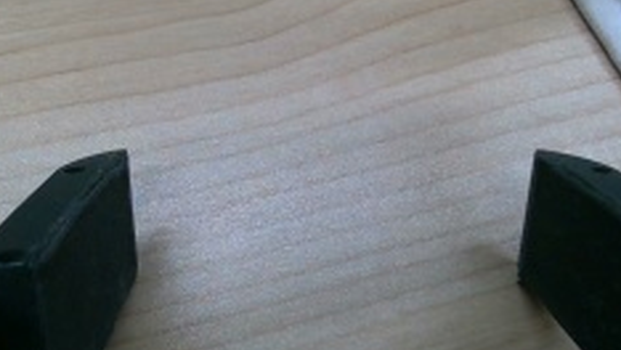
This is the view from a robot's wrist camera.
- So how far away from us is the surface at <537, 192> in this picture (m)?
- 0.107 m.
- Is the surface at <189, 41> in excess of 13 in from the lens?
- No.
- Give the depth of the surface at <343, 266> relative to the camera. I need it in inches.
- 5.3 in.
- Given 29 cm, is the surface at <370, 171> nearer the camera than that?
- Yes.
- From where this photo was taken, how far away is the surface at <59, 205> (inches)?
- 3.0 in.
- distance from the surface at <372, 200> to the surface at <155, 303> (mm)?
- 57 mm.
